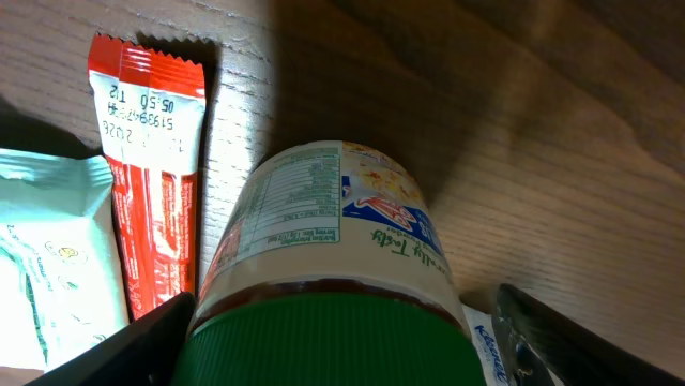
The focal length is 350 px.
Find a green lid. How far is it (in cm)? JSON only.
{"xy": [307, 338], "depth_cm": 5.6}
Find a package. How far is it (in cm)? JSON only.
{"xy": [148, 85], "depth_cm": 9.5}
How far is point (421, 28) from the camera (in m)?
0.09
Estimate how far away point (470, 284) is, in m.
0.15
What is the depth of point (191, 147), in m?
0.10
